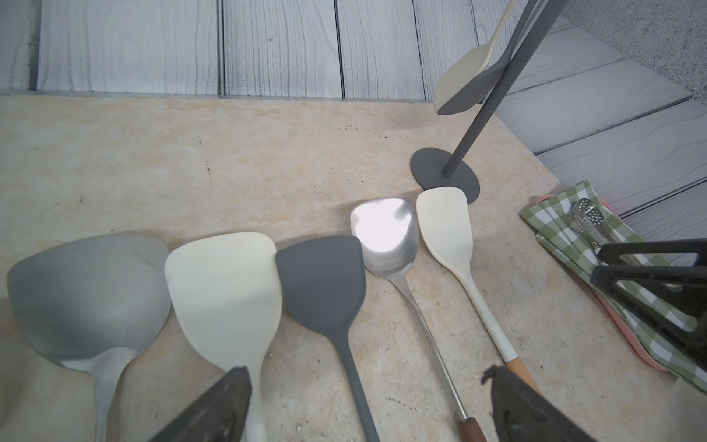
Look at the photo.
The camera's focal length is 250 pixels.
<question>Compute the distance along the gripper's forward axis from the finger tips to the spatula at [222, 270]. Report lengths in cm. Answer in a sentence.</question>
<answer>To be level with the spatula at [222, 270], the gripper must still advance 12.0 cm.</answer>
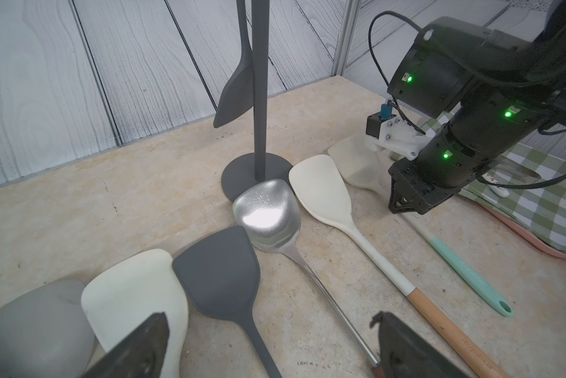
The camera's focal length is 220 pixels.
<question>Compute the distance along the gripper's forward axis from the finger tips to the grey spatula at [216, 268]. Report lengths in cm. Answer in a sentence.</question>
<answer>To be level with the grey spatula at [216, 268], the gripper must still advance 12.4 cm.</answer>
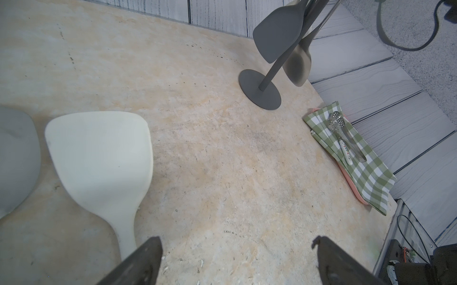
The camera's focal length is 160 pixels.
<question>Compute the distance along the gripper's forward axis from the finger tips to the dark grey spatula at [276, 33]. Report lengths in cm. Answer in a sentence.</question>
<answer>To be level with the dark grey spatula at [276, 33], the gripper must still advance 31.2 cm.</answer>
